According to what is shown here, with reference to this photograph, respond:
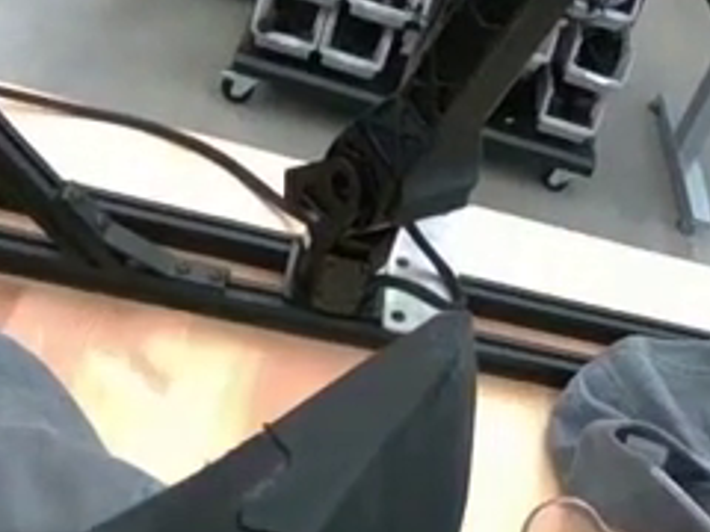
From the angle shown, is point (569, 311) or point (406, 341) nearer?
point (406, 341)

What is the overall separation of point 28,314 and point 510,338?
0.295 metres

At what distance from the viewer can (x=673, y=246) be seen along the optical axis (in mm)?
2310

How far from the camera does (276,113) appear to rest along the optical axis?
7.625ft

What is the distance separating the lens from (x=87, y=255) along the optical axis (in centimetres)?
61.3

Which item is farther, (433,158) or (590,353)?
(590,353)

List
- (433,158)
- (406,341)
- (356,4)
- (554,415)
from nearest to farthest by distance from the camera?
(406,341), (433,158), (554,415), (356,4)

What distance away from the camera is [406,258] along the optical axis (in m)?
0.685

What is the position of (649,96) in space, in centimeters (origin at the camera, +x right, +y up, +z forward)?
(93.9, 54.4, 292.5)

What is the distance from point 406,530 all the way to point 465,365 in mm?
20

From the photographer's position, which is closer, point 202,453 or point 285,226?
point 202,453

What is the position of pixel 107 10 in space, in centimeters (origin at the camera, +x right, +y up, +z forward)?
(-58.8, 63.1, 247.2)

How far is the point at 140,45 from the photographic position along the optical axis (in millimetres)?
2397

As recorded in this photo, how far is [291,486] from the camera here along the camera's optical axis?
69 mm

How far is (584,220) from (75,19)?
130.6 cm

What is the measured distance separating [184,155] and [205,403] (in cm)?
22.7

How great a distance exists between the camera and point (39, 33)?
2.332 m

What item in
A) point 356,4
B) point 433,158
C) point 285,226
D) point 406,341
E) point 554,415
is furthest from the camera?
point 356,4

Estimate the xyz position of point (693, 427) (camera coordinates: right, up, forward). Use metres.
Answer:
(0.223, -0.108, 0.610)

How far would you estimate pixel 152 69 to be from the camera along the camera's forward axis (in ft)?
7.653

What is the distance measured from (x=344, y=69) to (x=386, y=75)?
0.336 feet

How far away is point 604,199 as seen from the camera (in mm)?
2389

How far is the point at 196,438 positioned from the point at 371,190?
0.550 ft
